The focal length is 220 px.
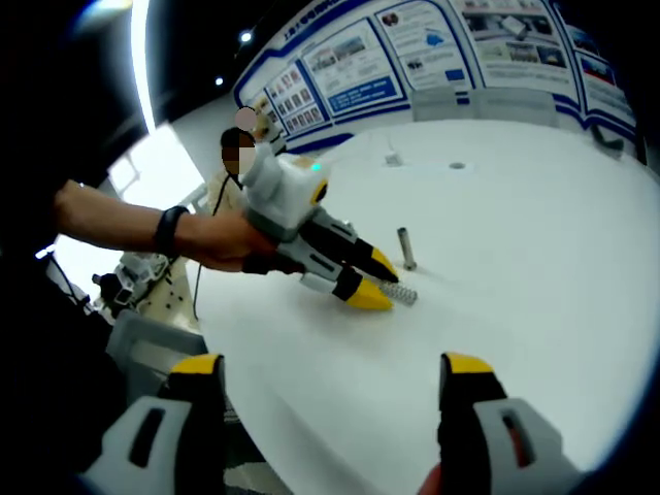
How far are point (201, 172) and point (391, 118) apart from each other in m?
3.635

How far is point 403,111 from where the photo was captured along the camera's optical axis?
6.041 ft

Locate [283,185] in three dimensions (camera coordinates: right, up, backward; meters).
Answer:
(-0.040, 0.055, -0.159)

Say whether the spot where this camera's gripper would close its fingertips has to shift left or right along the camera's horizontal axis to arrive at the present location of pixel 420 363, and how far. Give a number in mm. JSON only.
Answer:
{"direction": "right", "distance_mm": 74}

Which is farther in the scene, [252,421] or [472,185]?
[472,185]

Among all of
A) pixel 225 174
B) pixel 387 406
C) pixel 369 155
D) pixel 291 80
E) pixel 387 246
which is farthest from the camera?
pixel 291 80

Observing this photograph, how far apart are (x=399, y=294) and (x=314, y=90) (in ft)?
10.148

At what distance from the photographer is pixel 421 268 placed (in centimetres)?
24.7

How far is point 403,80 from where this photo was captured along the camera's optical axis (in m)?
1.541

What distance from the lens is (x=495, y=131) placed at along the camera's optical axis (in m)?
0.495

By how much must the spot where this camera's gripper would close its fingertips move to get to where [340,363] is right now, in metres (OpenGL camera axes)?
(0.003, -0.047, -0.073)

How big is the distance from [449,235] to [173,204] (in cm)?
457.0

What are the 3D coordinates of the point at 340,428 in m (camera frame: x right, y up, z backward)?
(0.006, -0.152, -0.146)

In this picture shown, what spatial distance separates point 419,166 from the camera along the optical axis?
1.528ft

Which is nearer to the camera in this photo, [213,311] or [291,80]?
[213,311]

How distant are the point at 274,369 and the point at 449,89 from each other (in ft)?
6.816

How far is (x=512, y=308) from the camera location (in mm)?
155

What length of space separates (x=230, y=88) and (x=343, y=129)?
3115 mm

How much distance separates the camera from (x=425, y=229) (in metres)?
0.296

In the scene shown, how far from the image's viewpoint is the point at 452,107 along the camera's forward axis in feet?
4.202

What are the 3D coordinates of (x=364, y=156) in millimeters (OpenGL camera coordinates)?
(106, 342, -684)

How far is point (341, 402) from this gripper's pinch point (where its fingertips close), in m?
0.084

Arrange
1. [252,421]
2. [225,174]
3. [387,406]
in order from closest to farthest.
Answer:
1. [387,406]
2. [252,421]
3. [225,174]

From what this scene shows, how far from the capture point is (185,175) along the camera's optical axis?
3302 mm

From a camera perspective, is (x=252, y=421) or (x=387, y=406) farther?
(x=252, y=421)

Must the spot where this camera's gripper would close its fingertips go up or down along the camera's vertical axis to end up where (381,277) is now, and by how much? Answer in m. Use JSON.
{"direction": "up", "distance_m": 0.036}

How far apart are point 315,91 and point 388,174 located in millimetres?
2740
